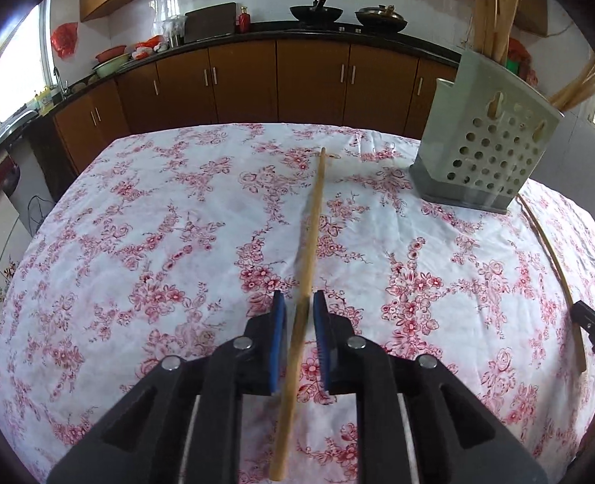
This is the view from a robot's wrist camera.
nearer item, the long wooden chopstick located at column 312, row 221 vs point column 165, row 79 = The long wooden chopstick located at column 312, row 221
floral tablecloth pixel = column 147, row 240
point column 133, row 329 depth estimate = 113 millimeters
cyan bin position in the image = Not in frame
